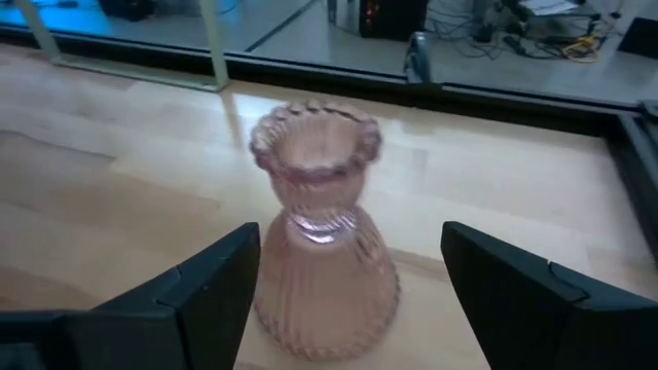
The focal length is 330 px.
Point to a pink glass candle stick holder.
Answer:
(324, 231)

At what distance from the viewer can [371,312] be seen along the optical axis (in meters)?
0.139

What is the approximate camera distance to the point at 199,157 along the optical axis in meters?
0.241

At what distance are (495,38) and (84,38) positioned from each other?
9.078 ft

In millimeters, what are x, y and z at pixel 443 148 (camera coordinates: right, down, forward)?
(82, -25, 235)

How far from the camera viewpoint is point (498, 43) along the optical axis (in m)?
2.399

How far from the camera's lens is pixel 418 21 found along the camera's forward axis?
2.354 metres

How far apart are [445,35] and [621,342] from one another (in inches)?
112.23

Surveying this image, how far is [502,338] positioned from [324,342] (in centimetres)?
7.8

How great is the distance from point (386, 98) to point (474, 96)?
2.66 inches

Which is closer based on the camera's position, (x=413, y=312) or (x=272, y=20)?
(x=413, y=312)

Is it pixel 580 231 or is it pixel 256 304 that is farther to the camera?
pixel 580 231

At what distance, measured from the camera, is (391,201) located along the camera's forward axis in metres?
0.202

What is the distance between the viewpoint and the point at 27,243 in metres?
0.191

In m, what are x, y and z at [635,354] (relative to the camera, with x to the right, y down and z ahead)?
(0.046, 0.025, 0.049)

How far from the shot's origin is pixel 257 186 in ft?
0.712

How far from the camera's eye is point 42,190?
0.730 ft

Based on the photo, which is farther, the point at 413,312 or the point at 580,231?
the point at 580,231
